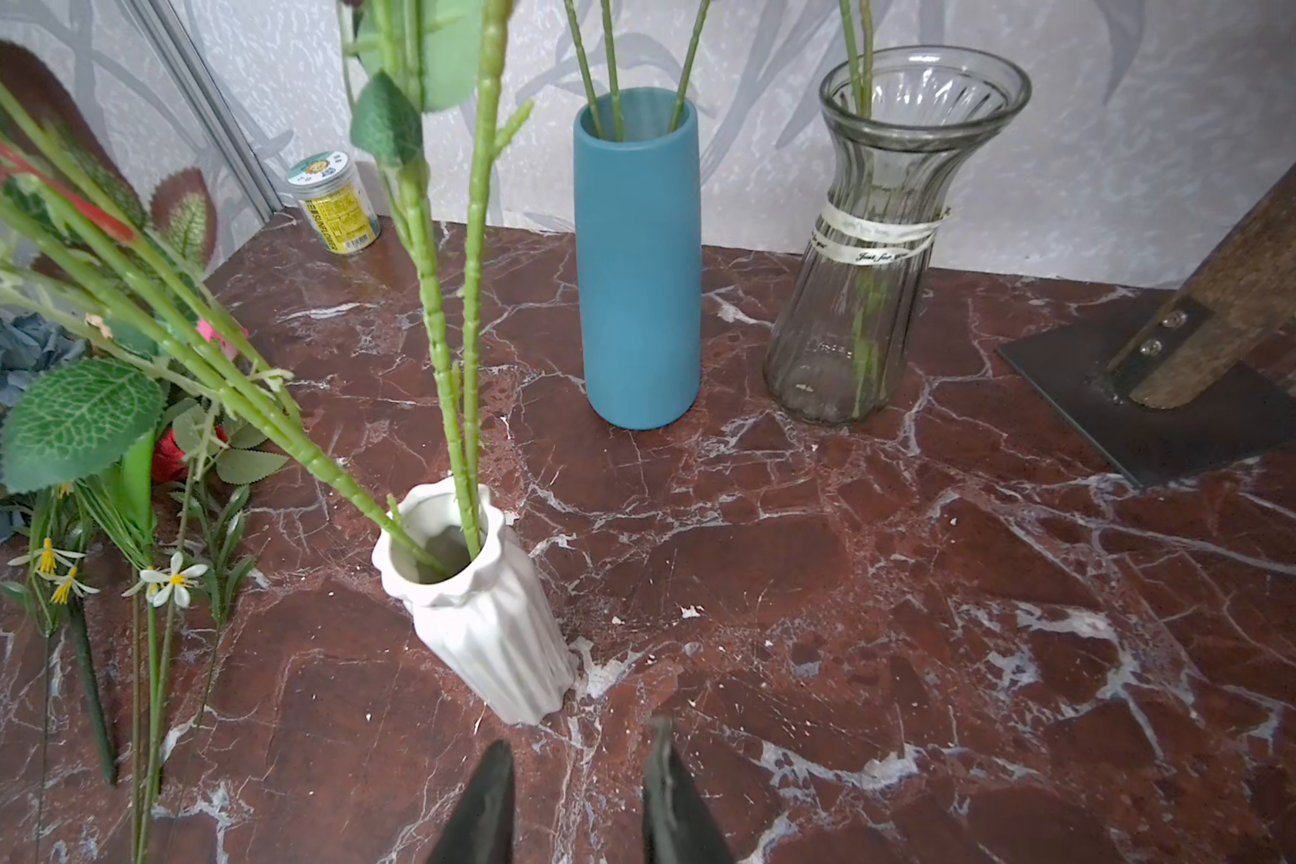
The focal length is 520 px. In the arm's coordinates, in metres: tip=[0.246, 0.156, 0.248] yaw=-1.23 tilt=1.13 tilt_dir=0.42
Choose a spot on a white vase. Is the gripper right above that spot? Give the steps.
White vase: pixel (477, 591)
Going straight down, the gripper lands at: (644, 853)
Error right in the picture ≈ -0.051 m
Error up in the picture ≈ 0.069 m
Picture right, in the arm's axes = (cos(yaw), sin(yaw)) = (cos(-1.23), sin(-1.23)) = (0.334, -0.942)
Picture up, in the arm's axes = (-sin(yaw), cos(yaw)) = (0.942, 0.334)
Move = error right × picture right + error up × picture up = -0.051 × (0.334, -0.942) + 0.069 × (0.942, 0.334) = (0.048, 0.071) m
Target = tip + move = (0.246, 0.156) + (0.048, 0.071) = (0.294, 0.227) m
Distance to move = √(0.048² + 0.071²) = 0.086 m
Lined up (within 0.02 m)? 0.086 ≥ 0.02, so no
